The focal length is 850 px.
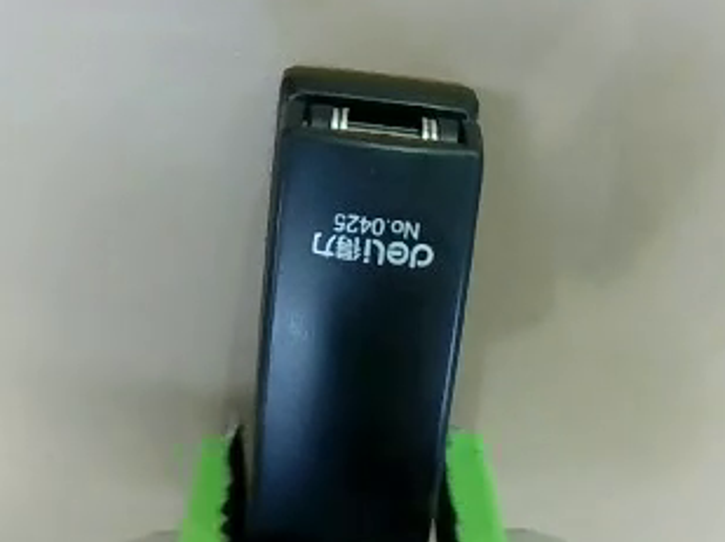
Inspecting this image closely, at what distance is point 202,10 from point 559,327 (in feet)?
0.29

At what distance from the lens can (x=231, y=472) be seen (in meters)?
0.13

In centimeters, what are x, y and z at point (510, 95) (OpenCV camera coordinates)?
(2.5, -3.0, 14.2)

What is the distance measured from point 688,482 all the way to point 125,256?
0.13m

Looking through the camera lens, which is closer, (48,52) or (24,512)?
(48,52)

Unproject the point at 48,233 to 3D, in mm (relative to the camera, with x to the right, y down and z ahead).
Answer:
(-59, -7, 152)

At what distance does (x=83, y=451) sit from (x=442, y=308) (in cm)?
10.4

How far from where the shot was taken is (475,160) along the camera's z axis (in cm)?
10.1

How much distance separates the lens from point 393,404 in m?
0.11

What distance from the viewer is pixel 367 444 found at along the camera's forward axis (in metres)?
0.11

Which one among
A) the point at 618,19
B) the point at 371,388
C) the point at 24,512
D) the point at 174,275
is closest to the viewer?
the point at 371,388

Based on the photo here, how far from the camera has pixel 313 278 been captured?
0.339 feet

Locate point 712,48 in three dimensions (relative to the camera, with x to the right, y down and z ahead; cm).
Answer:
(6.2, -3.8, 13.8)

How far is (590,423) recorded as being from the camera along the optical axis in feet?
0.57

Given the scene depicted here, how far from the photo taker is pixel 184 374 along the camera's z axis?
0.543 ft

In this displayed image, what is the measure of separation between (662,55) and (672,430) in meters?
0.08

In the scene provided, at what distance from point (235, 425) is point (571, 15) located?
0.335 feet

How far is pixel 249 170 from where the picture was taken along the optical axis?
147 millimetres

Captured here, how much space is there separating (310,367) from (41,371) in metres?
0.08

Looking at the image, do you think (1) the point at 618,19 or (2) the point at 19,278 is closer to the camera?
(1) the point at 618,19

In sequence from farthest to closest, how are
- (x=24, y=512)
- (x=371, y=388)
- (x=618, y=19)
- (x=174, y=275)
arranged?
(x=24, y=512), (x=174, y=275), (x=618, y=19), (x=371, y=388)

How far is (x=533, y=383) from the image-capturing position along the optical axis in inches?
6.60
